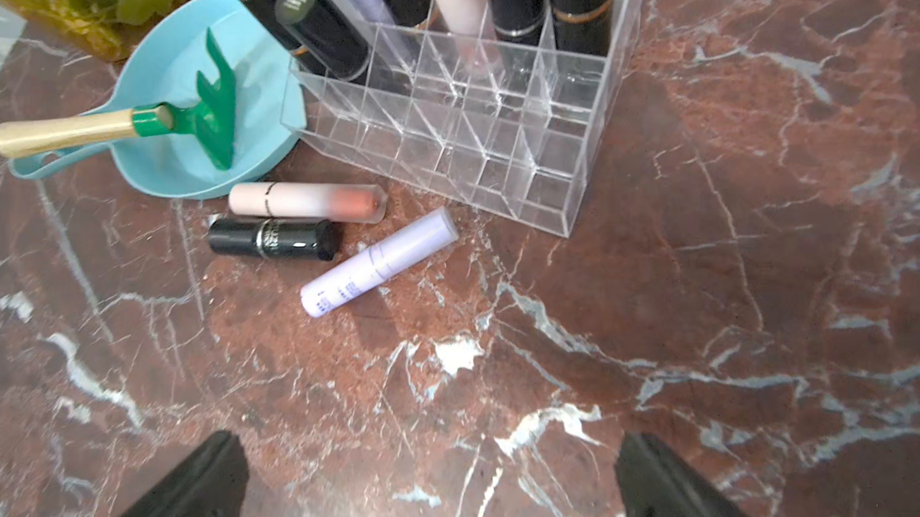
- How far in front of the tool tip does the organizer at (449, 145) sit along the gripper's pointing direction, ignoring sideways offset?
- Around 13.6cm.
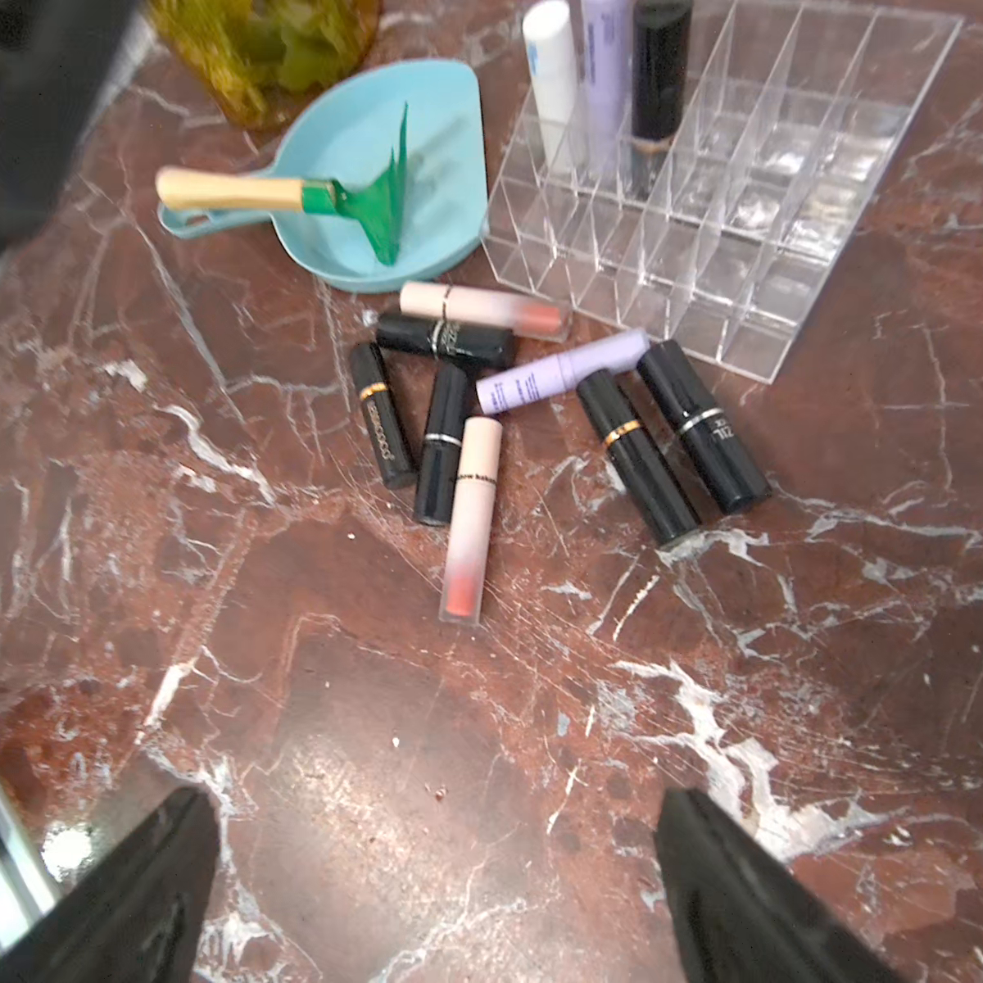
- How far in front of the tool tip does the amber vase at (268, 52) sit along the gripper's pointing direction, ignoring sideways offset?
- Around 39.5cm.
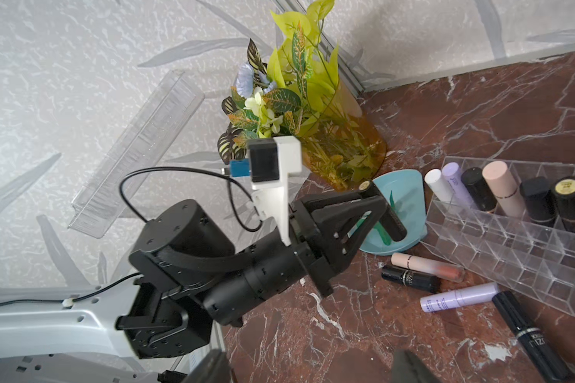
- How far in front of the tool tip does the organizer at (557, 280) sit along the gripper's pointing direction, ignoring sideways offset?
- Around 13.1cm.
